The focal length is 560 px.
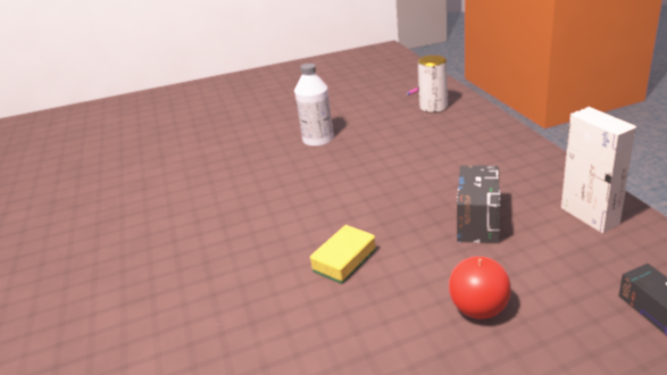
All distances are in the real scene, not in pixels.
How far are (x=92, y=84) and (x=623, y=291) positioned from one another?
139.6 centimetres

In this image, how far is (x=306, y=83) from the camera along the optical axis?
3.791 ft

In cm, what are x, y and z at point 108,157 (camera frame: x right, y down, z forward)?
(-48.7, -6.8, 127.8)

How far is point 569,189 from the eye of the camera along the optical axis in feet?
2.913

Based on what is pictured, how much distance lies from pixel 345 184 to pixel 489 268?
0.410 m

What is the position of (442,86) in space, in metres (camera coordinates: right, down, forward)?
(0.250, -0.230, 1.254)

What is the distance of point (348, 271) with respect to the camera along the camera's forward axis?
0.839 metres

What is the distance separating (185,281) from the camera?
0.890 m

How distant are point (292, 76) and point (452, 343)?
1.042 metres

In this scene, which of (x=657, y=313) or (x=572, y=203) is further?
(x=572, y=203)

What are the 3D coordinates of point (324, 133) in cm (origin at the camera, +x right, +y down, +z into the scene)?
(-1.8, -11.6, 120.6)

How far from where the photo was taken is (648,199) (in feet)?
6.381

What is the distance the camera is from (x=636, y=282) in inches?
27.69

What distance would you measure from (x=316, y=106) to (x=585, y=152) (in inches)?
21.86

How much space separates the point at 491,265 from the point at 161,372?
44.0cm

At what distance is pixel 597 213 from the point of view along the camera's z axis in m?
0.850

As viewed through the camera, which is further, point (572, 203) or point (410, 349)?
point (572, 203)

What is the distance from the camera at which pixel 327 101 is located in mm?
1185

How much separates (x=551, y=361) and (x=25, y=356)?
68.2cm

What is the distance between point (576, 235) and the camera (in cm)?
85.8
